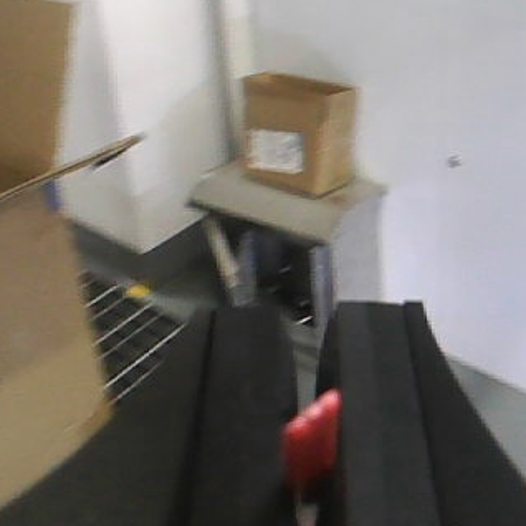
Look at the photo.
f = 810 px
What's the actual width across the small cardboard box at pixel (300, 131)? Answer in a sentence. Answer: The real width of the small cardboard box at pixel (300, 131) is roughly 20.6 centimetres.
